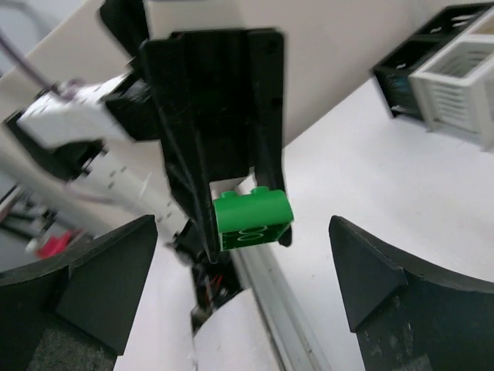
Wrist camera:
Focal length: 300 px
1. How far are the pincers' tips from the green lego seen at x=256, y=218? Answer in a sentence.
The separation between the fingertips and the green lego seen at x=256, y=218 measures 8 millimeters.
